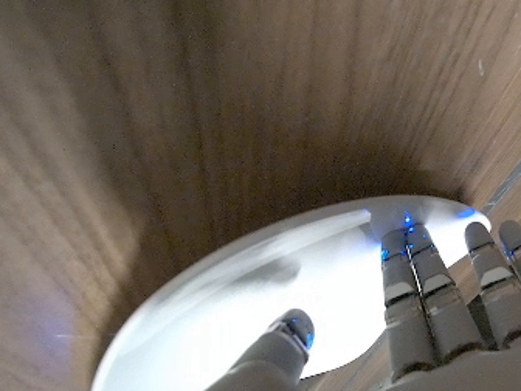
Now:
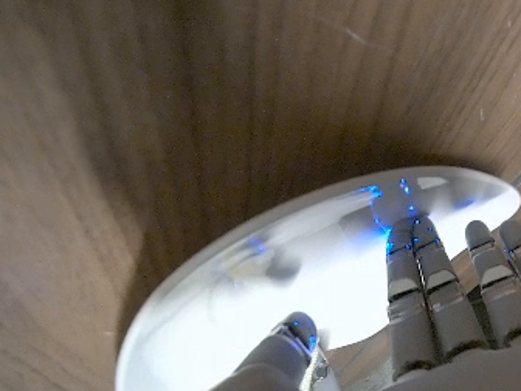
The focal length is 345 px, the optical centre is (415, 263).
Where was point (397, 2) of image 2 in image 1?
out of view
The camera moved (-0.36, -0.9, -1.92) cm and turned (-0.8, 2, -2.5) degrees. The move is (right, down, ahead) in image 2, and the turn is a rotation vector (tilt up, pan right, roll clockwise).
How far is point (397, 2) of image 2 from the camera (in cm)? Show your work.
Same point in image 1: out of view, so can't triangulate
Depth by eye ~ 7.5 cm
